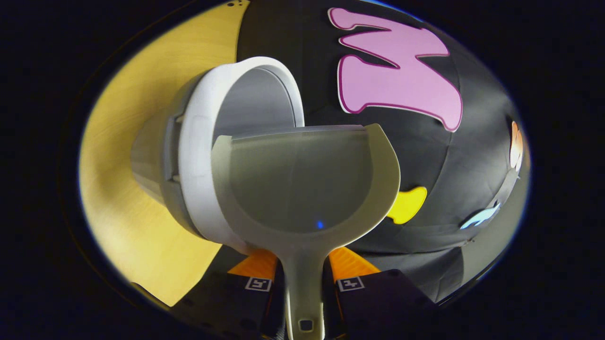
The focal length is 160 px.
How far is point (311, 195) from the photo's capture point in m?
0.15

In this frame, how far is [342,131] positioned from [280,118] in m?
0.10

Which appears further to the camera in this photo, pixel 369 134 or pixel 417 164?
pixel 417 164

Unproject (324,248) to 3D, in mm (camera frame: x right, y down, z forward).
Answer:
(17, 70, 111)

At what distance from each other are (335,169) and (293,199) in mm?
57

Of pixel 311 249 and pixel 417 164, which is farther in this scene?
pixel 417 164

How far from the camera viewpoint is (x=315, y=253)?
10.6 centimetres

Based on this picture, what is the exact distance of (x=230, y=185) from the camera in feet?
0.53

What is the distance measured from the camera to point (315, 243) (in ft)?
0.40

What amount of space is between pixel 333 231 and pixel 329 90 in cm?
27.5

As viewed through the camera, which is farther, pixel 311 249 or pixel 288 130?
pixel 288 130

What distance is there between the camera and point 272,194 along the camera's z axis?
15.7cm

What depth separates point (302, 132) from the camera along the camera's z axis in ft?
0.57

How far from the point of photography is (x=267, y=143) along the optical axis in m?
0.17

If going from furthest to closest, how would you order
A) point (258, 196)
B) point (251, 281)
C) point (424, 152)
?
point (424, 152) → point (258, 196) → point (251, 281)

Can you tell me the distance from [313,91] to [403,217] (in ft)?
1.35

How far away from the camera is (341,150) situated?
0.542ft

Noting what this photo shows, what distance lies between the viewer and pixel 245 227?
0.424 ft

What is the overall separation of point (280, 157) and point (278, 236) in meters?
0.10

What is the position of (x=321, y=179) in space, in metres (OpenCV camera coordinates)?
(0.018, 0.006, 0.158)

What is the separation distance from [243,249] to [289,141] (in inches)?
5.34

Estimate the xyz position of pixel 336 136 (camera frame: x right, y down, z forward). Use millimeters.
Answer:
(39, -50, 170)

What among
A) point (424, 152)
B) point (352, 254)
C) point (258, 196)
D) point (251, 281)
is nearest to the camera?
point (251, 281)
